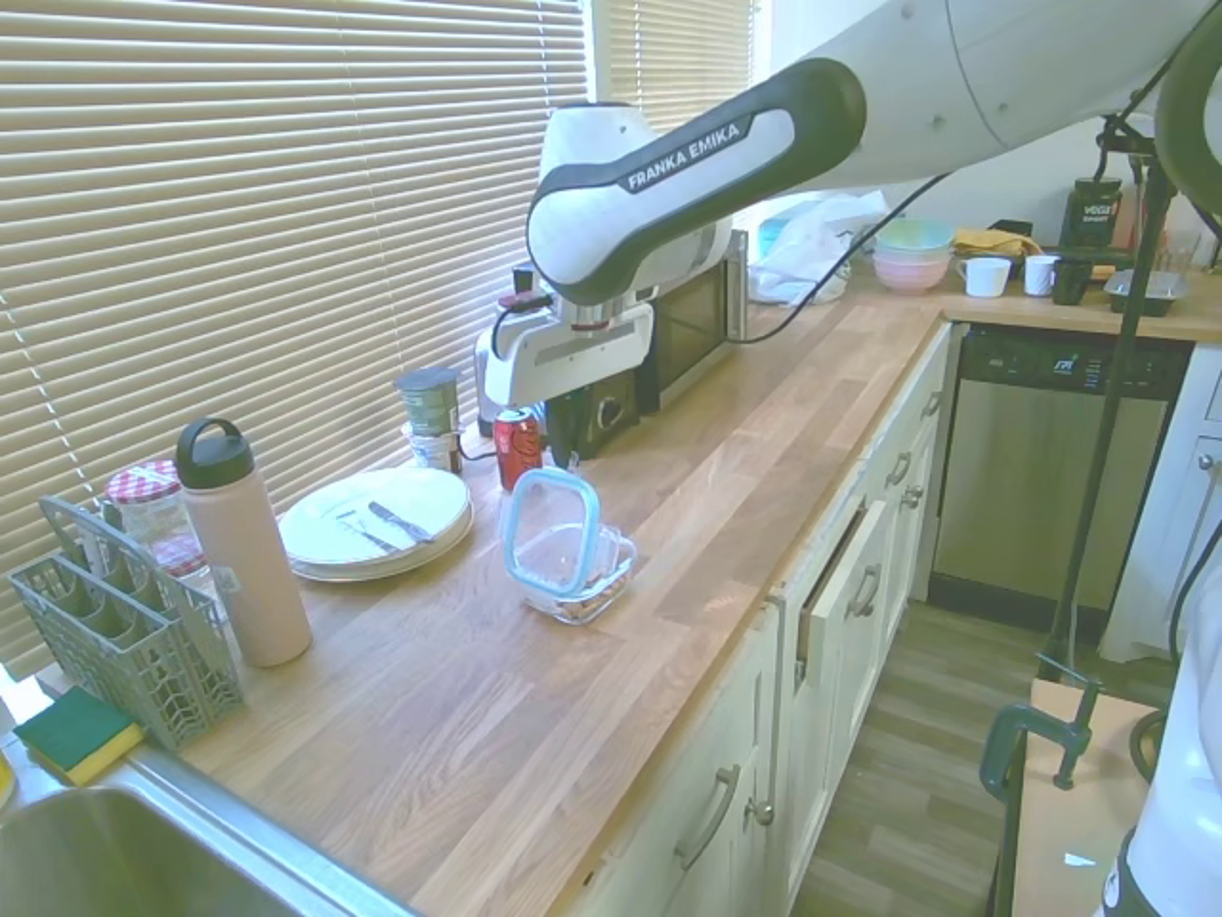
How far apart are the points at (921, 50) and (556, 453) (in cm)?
48.8
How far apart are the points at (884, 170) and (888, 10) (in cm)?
8.2
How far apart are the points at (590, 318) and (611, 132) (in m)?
0.15
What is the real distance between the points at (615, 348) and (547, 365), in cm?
9.5
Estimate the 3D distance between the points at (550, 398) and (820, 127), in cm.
38.7
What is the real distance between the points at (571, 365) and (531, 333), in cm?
6.9
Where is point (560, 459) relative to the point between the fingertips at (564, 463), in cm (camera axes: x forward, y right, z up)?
-1.4, -0.3, 0.4
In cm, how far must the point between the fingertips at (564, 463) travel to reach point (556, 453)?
1.9
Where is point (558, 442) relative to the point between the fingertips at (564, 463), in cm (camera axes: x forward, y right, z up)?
-2.7, -0.4, 2.2
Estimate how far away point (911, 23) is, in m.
0.40
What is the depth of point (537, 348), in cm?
66.7
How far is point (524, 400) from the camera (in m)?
0.68
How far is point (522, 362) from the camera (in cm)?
65.5
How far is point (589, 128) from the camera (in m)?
0.59
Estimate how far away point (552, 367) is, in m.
0.69
